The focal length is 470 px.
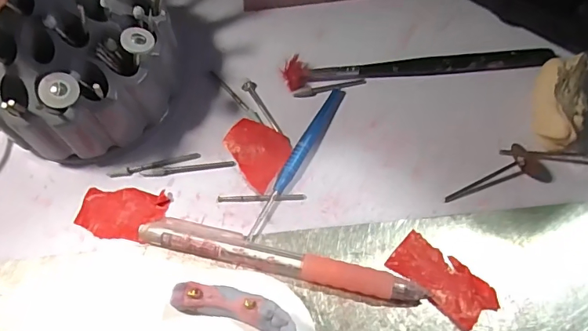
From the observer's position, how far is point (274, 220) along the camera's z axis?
233mm

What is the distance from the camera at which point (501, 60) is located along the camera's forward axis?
0.855 feet

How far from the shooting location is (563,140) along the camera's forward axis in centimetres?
22.6

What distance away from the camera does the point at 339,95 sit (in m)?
0.259

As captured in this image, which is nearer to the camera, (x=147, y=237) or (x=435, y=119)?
(x=147, y=237)

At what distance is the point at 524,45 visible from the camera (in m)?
0.263

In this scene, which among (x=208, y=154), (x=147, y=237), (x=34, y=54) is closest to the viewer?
(x=34, y=54)

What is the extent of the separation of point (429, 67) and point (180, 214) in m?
0.157

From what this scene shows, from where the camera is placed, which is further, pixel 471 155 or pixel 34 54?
pixel 471 155

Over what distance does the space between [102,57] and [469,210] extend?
18.7 cm

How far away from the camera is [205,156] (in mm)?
250

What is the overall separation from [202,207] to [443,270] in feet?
0.397

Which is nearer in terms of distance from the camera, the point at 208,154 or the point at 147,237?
the point at 147,237

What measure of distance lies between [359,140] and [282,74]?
5.7cm

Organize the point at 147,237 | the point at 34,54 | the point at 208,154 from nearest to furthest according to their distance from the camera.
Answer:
1. the point at 34,54
2. the point at 147,237
3. the point at 208,154

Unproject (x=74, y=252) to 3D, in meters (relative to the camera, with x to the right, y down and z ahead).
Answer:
(-0.108, 0.043, 0.228)

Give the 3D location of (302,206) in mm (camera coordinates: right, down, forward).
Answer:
(4, 21, 236)

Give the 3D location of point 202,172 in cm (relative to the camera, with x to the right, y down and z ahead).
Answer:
(-4.8, 0.4, 24.6)

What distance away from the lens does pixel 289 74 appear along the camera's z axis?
26.0 cm

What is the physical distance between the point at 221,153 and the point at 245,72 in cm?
5.2

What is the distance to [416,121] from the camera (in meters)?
0.255

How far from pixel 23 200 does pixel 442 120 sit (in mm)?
228

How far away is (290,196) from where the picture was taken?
0.238 m
